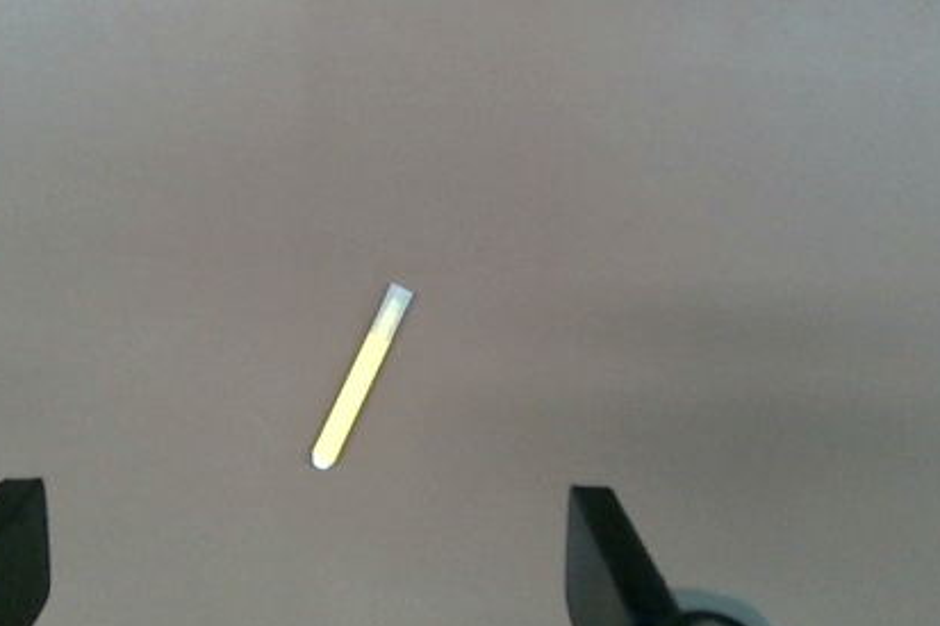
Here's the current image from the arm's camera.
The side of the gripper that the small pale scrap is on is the right.
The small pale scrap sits 22.7 inches from the camera.
